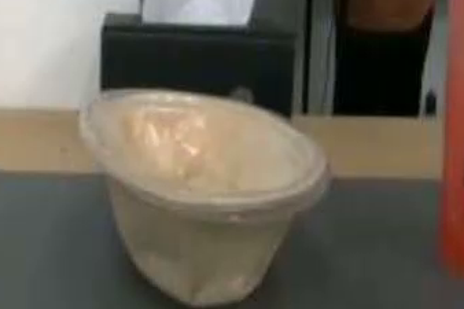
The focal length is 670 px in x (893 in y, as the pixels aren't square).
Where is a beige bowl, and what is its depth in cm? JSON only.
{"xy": [206, 208], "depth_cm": 33.5}
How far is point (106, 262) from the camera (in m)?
0.442
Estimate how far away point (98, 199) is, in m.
0.540
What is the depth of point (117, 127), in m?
0.481
